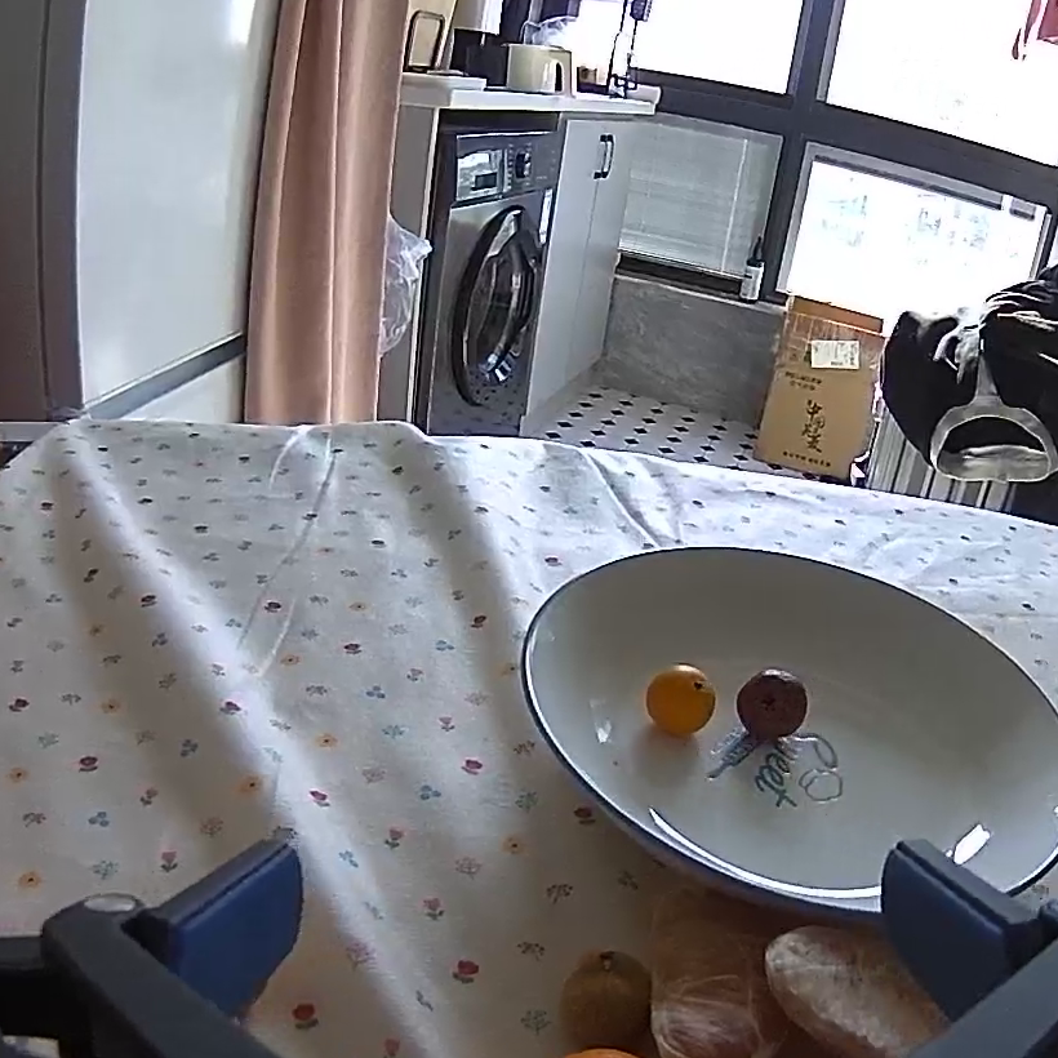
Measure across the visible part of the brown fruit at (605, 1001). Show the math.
True size ≈ 2.3 cm
Edges: (560, 1000), (651, 1002)
Size in the image = √((651 - 560)² + (1002 - 1000)²) = 91 px
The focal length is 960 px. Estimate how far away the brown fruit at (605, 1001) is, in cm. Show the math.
Depth = focal length · true size / size in the image = 960 · 2.3 / 91 = 24.3 cm
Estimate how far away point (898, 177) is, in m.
2.54
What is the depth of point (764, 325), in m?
2.71
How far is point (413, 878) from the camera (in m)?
0.28
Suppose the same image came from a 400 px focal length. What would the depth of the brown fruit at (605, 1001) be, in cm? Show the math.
Depth = focal length · true size / size in the image = 400 · 2.3 / 91 = 10.1 cm
